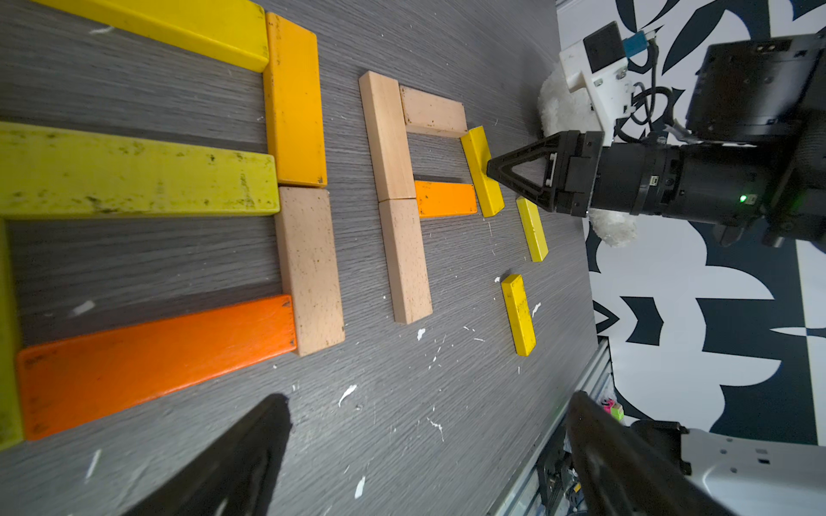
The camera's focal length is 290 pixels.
<question>Exercise: find the lateral displacement from the fingertips to the yellow plank seen at (144, 169).</question>
<answer>Left by 4.5 inches.</answer>
<question>Exercise: find the lateral displacement from the fingertips to the orange plank seen at (84, 377).</question>
<answer>Left by 4.8 inches.</answer>
<question>Exercise: find the lateral displacement from the fingertips to the yellow block seen at (474, 142).</question>
<answer>Right by 2.3 inches.</answer>
<question>would 6 inches of forward travel leave the gripper short of the yellow block seen at (474, 142)
Reply YES or NO.</question>
<answer>YES.</answer>
<question>How far does the yellow plank seen at (144, 169) lie from the point of view of this shot?</question>
<answer>4.7 inches.</answer>
<question>Looking down the gripper's axis, how far ahead of the tips is the orange plank seen at (84, 377)?</question>
<answer>0.4 inches.</answer>
